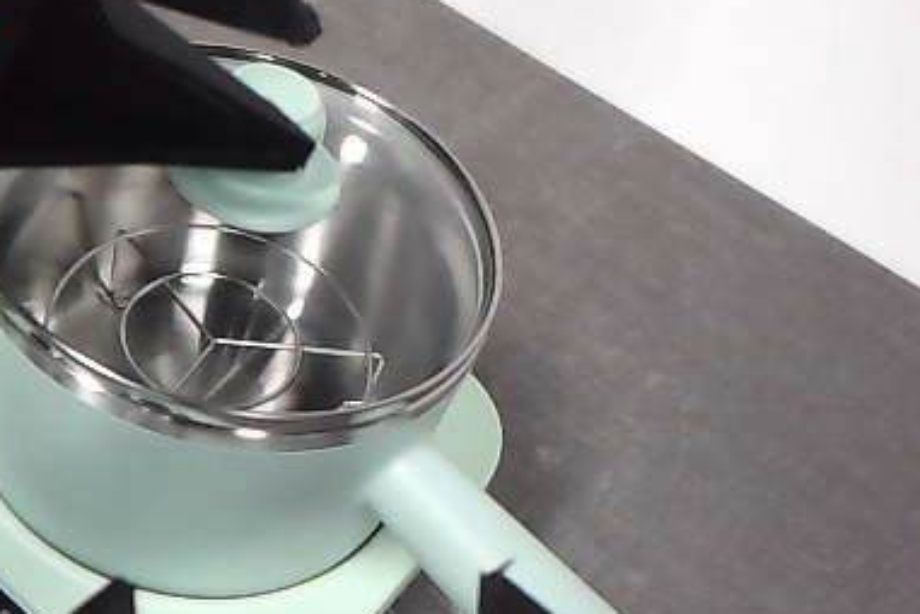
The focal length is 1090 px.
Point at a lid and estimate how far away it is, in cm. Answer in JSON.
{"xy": [191, 317], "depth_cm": 36.3}
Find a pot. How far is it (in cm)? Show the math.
Pixel: (218, 356)
Endpoints: (5, 502), (484, 336)
Size in pixels = sqrt((484 - 5)**2 + (502 - 336)**2) = 507 px
True size ~ 15.2 cm
Distance from the camera = focal length * true size / size in pixels = 1090 * 15.2 / 507 = 32.7 cm
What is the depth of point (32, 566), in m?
0.326
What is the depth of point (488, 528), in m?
0.294
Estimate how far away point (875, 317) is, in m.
0.594
